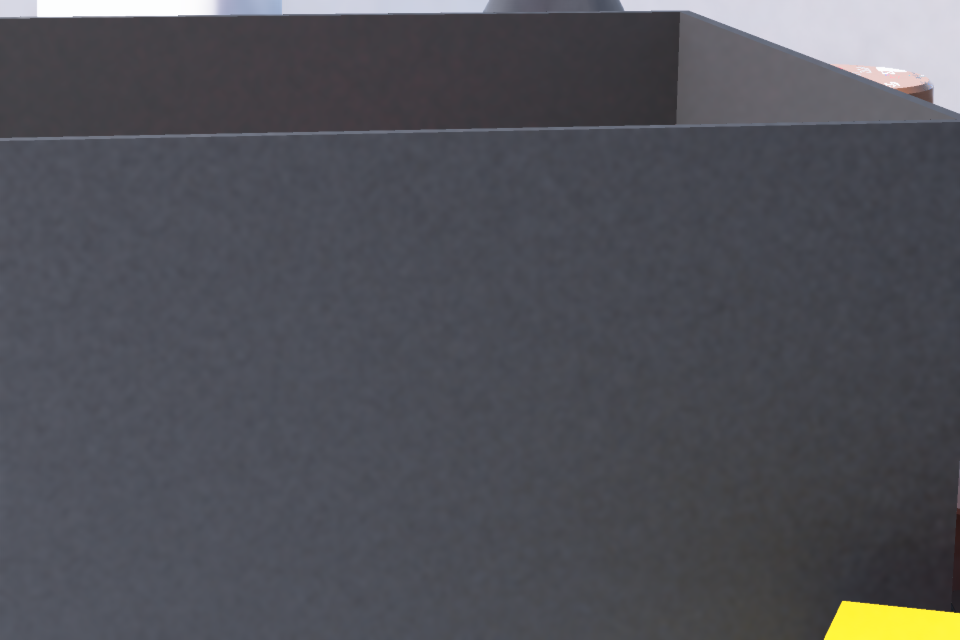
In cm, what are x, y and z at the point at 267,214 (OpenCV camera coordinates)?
(-5.4, -2.7, 69.5)

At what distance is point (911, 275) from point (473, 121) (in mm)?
263

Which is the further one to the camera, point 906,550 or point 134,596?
point 906,550

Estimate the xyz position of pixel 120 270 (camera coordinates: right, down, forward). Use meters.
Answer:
(-0.091, -0.013, 0.689)

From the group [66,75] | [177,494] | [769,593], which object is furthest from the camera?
[66,75]

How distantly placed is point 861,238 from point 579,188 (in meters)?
0.08

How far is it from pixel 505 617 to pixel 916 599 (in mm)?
119

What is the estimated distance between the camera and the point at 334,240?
0.70 metres

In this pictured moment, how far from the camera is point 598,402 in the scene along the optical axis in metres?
0.73

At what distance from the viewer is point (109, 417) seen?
2.287 ft

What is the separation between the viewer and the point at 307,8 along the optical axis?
4.76 meters

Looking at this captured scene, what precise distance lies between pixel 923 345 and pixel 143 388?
0.21 m

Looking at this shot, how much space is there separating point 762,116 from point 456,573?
0.23 m

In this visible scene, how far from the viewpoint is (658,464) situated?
28.95 inches

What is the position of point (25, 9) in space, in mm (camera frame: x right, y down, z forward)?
(-714, -488, 4261)

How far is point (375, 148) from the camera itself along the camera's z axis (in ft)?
2.29

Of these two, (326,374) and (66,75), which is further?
(66,75)

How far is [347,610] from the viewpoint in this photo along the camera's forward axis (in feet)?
2.38

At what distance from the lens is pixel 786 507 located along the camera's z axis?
74.7 centimetres

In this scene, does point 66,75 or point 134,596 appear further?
point 66,75

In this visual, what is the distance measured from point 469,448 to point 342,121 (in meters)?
0.26

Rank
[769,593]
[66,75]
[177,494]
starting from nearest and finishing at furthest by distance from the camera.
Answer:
1. [177,494]
2. [769,593]
3. [66,75]

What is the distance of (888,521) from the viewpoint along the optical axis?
0.76 m
